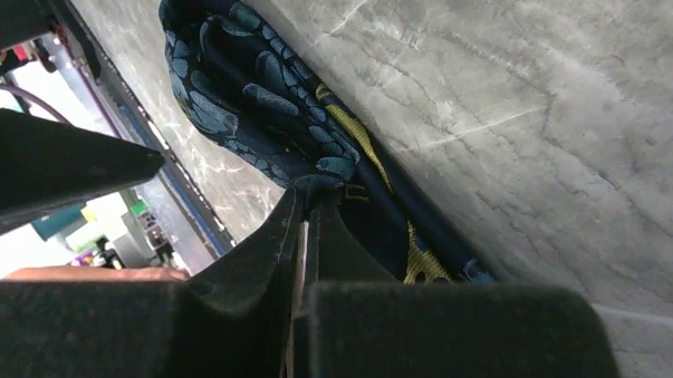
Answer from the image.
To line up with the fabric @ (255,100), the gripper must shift left.
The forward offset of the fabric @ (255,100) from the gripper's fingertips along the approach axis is 0.018 metres.
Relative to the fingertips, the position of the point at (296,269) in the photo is lower.
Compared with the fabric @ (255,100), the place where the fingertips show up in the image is lower.
